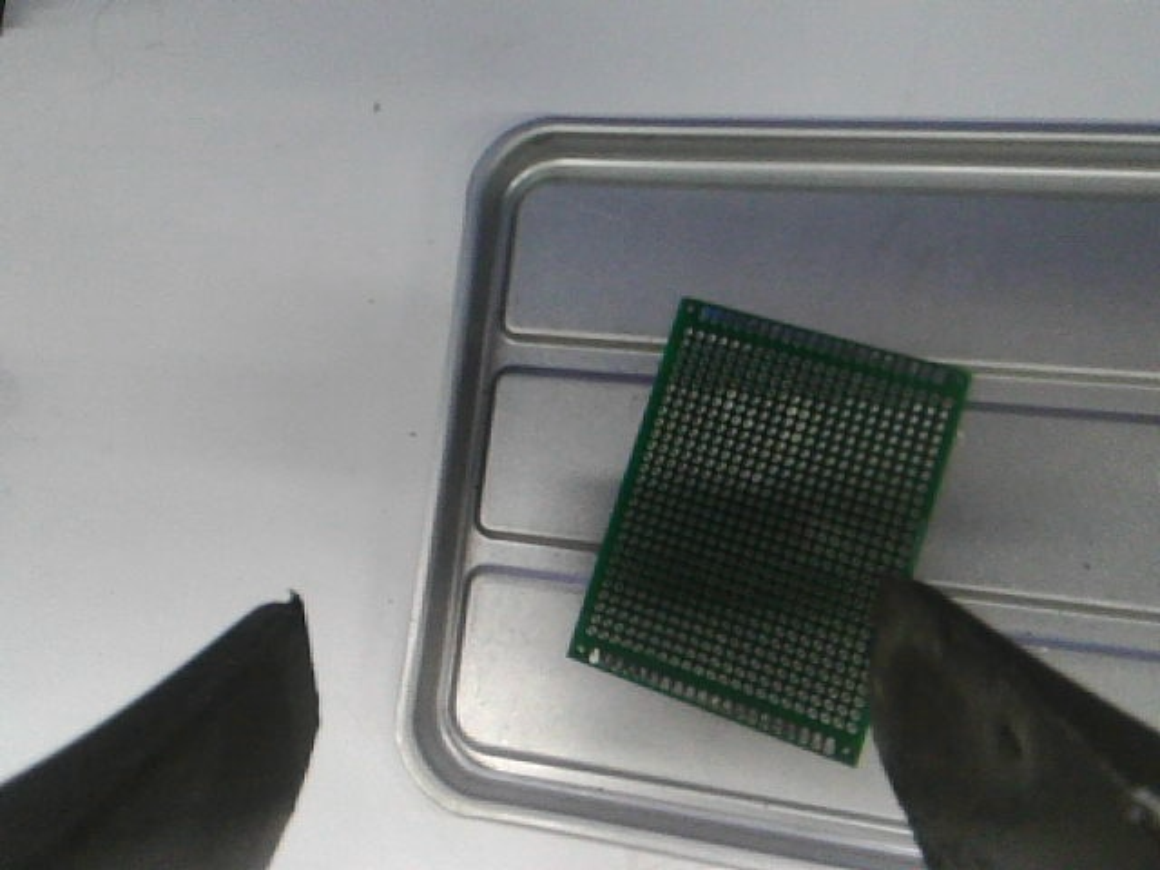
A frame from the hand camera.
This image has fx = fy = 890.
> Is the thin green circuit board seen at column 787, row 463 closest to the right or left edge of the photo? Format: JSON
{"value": "right"}
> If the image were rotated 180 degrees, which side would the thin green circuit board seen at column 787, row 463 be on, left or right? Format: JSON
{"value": "left"}
